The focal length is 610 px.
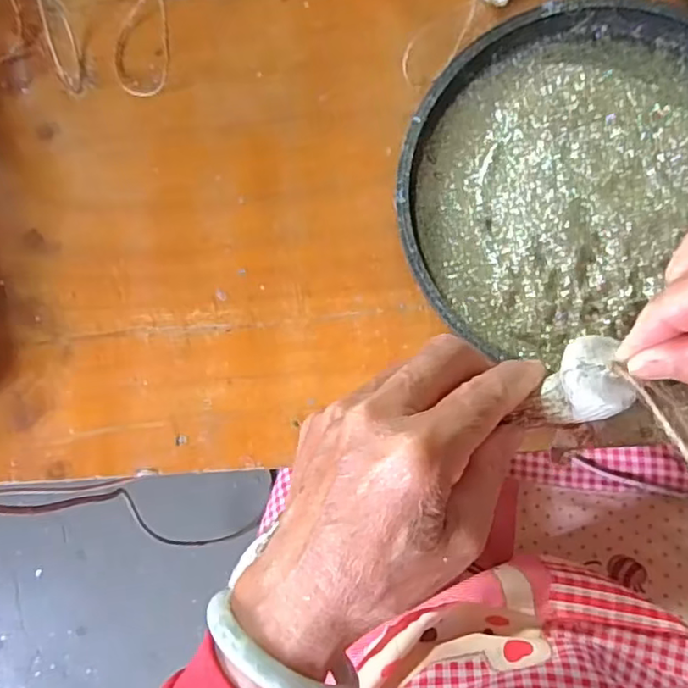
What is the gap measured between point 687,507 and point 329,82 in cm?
39.9

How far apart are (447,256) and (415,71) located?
0.12m

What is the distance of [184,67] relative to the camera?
0.43 metres

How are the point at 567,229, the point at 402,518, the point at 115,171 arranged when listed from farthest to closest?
the point at 115,171
the point at 567,229
the point at 402,518

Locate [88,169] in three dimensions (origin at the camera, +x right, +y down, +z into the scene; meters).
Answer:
(-0.165, -0.109, 0.423)

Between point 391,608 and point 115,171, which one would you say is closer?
point 391,608

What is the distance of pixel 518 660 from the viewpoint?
1.126 feet

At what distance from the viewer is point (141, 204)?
0.41 m

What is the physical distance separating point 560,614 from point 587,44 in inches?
14.35

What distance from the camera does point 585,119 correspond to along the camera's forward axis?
0.39 m

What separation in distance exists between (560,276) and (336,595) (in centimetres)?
24.6

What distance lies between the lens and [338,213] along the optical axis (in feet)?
1.32

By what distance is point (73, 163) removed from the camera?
42.5cm

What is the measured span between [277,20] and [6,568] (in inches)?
36.77

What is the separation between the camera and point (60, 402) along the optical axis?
1.280 ft

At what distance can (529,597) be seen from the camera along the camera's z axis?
15.22 inches

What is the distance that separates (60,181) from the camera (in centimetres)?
42.2

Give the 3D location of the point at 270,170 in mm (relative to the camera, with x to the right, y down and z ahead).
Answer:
(-46, -106, 411)

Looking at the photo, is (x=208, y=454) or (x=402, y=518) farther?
(x=208, y=454)

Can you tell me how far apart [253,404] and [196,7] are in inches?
10.40

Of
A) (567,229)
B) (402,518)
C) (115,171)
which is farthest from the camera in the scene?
(115,171)

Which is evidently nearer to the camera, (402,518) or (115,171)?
(402,518)

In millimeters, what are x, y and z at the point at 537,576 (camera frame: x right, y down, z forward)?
(132, 159, 395)
